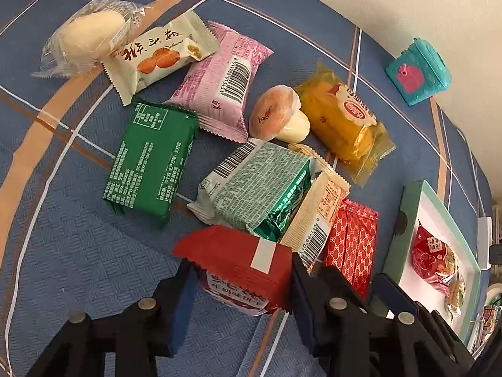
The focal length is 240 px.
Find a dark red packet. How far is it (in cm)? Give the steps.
Location: (241, 261)
Endpoints: (174, 248), (289, 287)
Size in pixels = sqrt((289 - 174)^2 + (287 - 248)^2) = 121 px
True size: about 5.4 cm
Depth = focal length * true size / size in pixels = 240 * 5.4 / 121 = 10.7 cm
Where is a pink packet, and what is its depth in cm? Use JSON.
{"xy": [225, 75], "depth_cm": 15.1}
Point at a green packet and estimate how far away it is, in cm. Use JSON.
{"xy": [148, 160], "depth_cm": 13.3}
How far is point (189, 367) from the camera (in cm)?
13.6
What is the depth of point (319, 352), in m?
0.063
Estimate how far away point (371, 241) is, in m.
0.192
